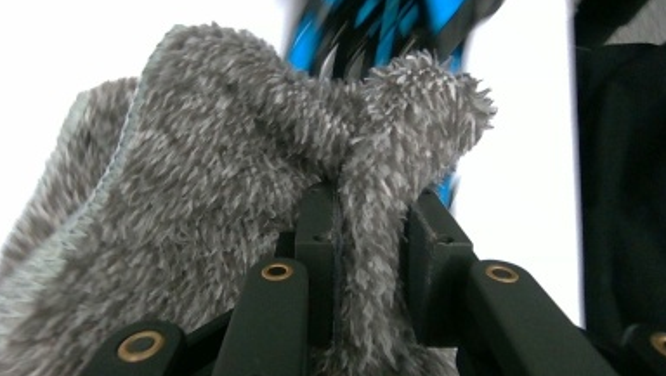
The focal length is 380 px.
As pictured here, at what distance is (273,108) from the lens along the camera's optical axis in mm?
103

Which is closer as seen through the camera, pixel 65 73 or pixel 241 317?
pixel 241 317

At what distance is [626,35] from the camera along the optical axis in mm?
992

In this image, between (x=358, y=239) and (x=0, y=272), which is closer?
(x=358, y=239)

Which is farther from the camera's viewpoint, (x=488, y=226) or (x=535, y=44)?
(x=535, y=44)

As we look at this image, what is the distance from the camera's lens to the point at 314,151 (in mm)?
99

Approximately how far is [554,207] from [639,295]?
4.79 inches

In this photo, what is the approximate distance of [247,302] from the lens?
64mm

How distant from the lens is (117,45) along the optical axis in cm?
15.1

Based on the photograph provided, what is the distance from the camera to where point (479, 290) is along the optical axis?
0.220 feet

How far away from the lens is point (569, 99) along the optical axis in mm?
162

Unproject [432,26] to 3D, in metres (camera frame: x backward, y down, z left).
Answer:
(-0.130, -0.056, -0.035)

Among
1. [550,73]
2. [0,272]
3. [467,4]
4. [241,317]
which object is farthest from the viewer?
[550,73]

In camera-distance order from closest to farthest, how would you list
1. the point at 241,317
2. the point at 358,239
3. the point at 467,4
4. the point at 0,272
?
1. the point at 241,317
2. the point at 358,239
3. the point at 0,272
4. the point at 467,4

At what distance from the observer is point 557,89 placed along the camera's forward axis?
0.16 metres

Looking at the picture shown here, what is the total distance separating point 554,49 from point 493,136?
5.4 centimetres

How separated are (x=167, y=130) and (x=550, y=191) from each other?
0.14 m

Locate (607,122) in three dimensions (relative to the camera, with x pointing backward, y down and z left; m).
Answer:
(-0.249, -0.044, -0.183)

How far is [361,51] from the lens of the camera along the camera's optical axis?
0.389ft

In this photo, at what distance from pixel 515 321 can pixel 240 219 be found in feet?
0.23

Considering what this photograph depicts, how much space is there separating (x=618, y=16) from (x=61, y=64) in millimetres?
507

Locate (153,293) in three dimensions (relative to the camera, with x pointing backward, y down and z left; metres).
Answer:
(-0.094, 0.027, 0.045)
